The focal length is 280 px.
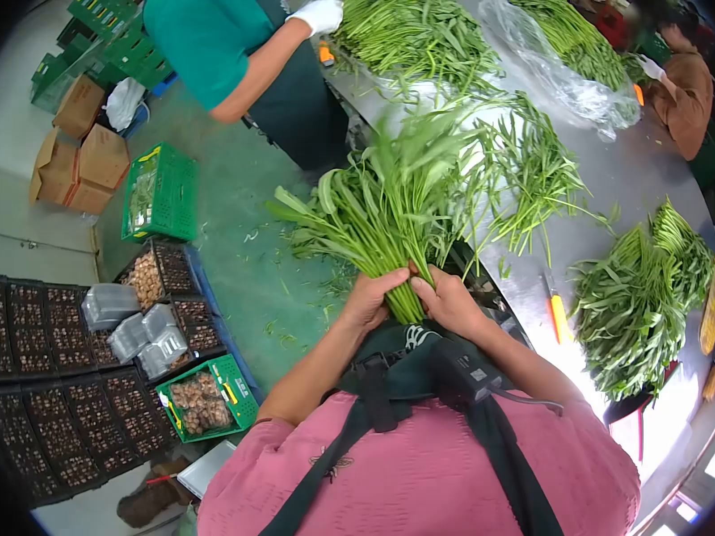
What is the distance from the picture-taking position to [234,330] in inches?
60.64

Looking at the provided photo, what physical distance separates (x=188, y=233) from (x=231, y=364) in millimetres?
937

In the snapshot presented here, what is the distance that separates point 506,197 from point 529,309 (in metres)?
0.264

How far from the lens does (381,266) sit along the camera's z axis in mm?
422

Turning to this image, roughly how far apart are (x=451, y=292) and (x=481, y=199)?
1.000 feet

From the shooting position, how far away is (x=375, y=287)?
15.83 inches

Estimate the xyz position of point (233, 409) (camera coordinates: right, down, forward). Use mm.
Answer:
(-609, 697, 1120)

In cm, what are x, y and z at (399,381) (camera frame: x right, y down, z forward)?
(3.9, 10.9, 24.5)

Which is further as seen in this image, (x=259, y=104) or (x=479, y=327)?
(x=259, y=104)

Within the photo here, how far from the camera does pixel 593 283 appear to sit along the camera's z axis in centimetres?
46.6

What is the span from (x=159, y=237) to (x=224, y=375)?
0.981 meters

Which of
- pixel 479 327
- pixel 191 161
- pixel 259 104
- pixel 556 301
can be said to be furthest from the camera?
pixel 191 161

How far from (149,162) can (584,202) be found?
7.719 feet

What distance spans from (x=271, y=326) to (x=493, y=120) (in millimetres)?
1451

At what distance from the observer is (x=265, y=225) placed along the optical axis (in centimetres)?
158.0

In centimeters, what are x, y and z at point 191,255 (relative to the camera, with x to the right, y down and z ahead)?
(-108.7, -7.3, 156.1)

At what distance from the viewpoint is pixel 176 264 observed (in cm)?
139.0

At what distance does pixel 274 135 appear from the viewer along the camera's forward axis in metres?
0.745

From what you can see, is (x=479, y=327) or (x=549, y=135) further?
(x=549, y=135)

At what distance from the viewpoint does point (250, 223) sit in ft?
5.273

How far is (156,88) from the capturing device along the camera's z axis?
5.991 feet

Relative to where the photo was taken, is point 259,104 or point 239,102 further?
point 259,104

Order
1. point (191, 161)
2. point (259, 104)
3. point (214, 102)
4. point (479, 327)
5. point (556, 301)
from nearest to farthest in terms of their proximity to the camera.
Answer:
point (479, 327) < point (214, 102) < point (556, 301) < point (259, 104) < point (191, 161)
